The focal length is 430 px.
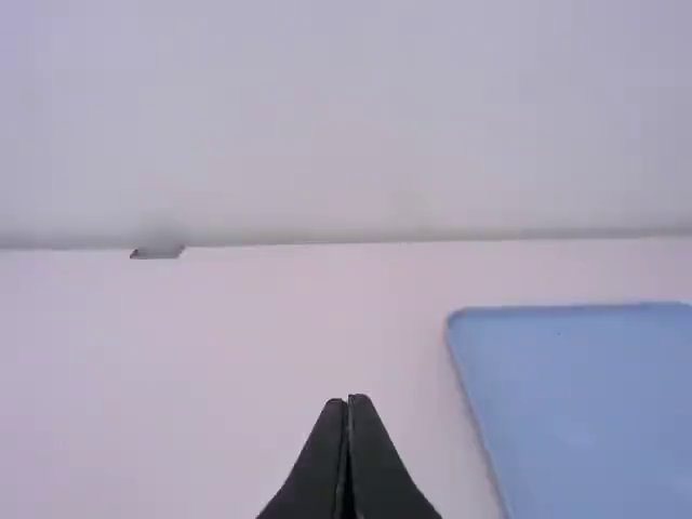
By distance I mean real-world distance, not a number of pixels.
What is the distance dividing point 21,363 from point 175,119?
12.37 inches

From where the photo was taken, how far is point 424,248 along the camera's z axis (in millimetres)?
568

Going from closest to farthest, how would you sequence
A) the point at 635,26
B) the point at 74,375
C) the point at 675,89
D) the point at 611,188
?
1. the point at 74,375
2. the point at 635,26
3. the point at 675,89
4. the point at 611,188

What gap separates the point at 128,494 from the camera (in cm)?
28.0

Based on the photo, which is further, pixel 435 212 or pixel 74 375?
pixel 435 212

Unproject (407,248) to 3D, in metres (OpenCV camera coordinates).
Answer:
(0.080, -0.022, 0.568)

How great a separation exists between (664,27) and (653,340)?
0.355 m

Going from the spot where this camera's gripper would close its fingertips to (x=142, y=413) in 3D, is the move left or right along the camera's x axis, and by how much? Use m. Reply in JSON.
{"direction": "left", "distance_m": 0.165}

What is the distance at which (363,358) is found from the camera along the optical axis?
1.281ft

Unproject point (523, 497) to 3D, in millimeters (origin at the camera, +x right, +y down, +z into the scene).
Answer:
(113, 149, 269)

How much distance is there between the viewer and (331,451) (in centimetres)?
6.8

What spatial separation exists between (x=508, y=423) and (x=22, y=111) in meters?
0.632

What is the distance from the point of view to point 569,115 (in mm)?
523

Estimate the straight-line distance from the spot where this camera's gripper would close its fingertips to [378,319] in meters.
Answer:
0.346

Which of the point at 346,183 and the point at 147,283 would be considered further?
the point at 346,183

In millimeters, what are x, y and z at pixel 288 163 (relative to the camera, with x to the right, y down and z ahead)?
(-77, -131, 550)

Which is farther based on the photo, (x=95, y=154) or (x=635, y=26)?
(x=95, y=154)

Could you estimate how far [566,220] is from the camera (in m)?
0.595

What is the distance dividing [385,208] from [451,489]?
0.378 metres

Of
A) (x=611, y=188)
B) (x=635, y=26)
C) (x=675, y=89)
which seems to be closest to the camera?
(x=635, y=26)

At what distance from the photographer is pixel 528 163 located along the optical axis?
0.554 meters

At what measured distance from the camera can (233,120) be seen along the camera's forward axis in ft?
1.711

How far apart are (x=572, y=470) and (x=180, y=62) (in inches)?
21.60

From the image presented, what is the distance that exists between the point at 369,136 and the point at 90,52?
336 mm

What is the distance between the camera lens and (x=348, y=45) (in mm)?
482

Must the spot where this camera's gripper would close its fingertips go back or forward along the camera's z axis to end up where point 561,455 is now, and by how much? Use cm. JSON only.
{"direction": "forward", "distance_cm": 19.9}

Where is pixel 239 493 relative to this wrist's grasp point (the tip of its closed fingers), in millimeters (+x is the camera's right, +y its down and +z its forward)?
(-73, 118, 186)
